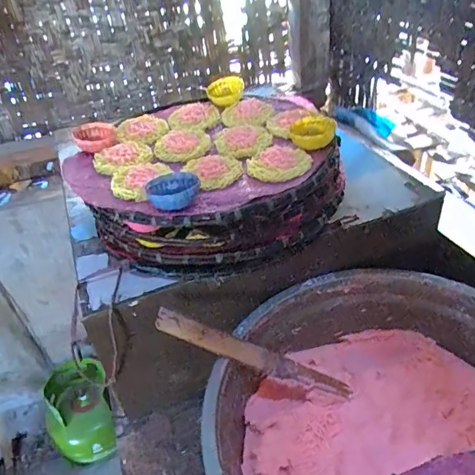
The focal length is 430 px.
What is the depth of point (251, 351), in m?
0.52
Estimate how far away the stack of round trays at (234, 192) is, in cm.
61.5
